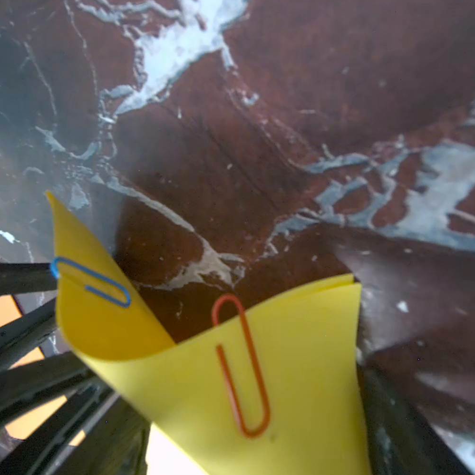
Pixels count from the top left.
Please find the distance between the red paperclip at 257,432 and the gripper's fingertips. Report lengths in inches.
It's 0.5 inches.
